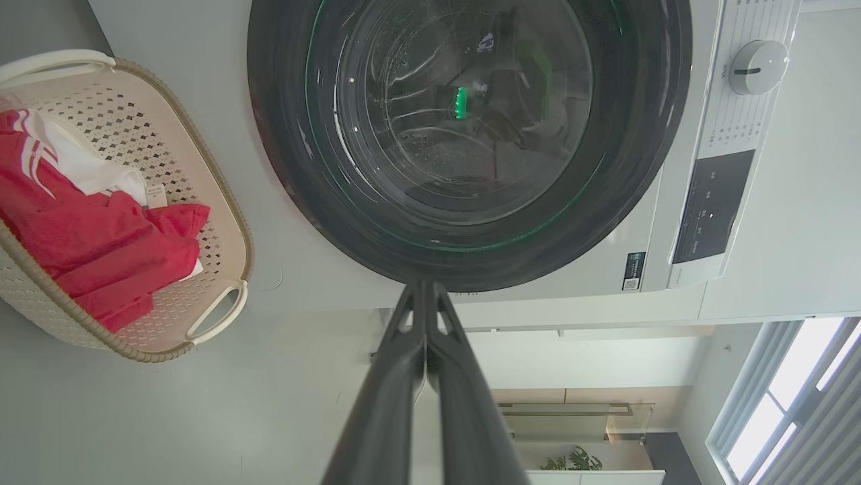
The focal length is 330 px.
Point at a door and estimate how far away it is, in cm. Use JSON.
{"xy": [471, 135], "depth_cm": 42.9}
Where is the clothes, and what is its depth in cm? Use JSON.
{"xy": [95, 242], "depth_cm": 26.4}
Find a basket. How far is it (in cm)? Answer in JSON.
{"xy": [222, 202], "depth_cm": 41.7}
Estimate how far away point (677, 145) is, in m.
0.330
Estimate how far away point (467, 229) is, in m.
0.432
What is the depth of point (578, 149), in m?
0.379
